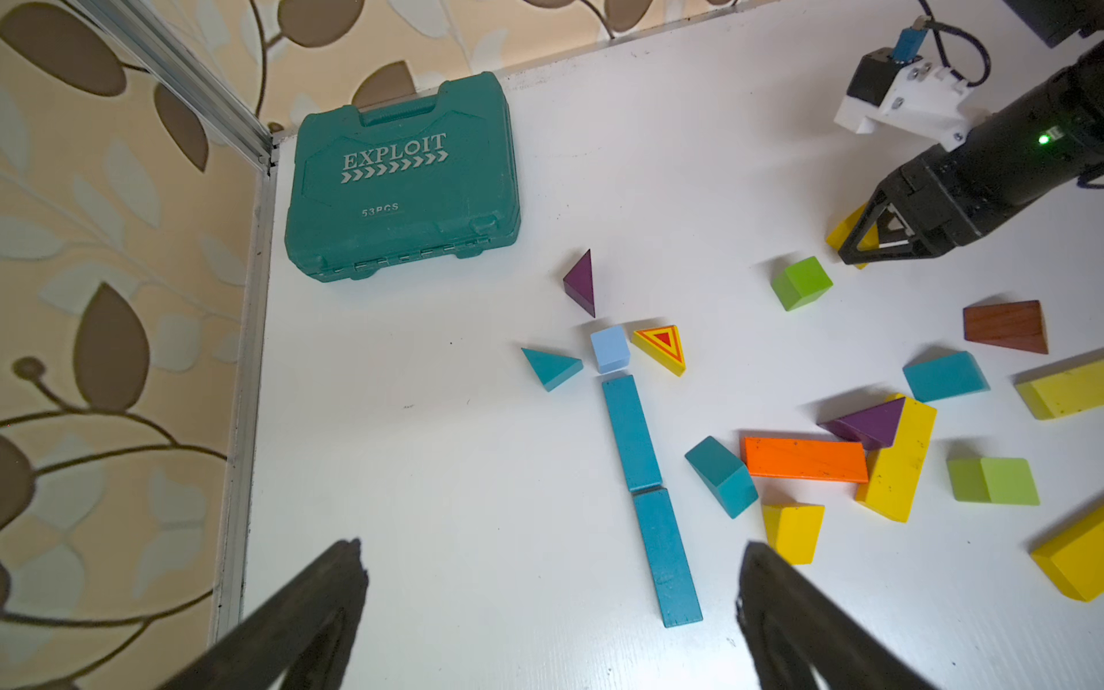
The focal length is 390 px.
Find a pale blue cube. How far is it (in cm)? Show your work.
Pixel: (609, 348)
Endpoints: (605, 329), (616, 371)
Apparent size = sqrt((616 - 605)^2 + (371 - 329)^2) = 43 px
True size: about 3.7 cm
Depth = focal length * true size / apparent size = 390 * 3.7 / 43 = 33.6 cm
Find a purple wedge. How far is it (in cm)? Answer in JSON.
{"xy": [581, 281], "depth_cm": 36.7}
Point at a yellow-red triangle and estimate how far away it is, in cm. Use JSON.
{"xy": [665, 343], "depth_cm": 33.9}
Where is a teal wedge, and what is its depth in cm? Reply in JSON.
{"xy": [552, 368], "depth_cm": 34.5}
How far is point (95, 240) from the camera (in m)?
0.350
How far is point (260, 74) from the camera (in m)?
0.491
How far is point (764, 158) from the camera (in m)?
0.411
